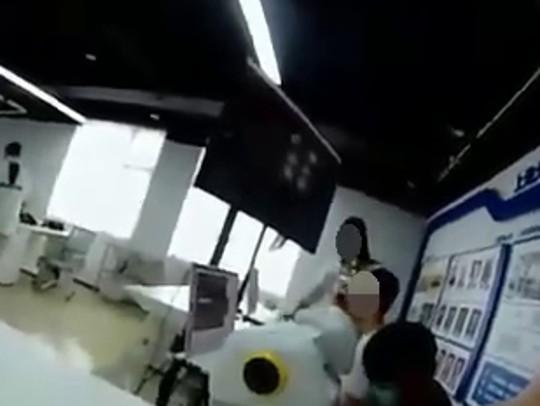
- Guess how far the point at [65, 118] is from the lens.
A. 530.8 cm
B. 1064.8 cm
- A
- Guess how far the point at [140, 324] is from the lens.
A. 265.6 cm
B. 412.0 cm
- B
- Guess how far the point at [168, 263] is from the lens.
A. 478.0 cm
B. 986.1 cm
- A
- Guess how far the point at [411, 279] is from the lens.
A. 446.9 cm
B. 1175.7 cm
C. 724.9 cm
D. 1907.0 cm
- A
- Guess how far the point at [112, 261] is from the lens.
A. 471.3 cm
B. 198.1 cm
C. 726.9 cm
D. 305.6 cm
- A
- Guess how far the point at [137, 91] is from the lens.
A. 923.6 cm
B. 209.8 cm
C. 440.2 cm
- C
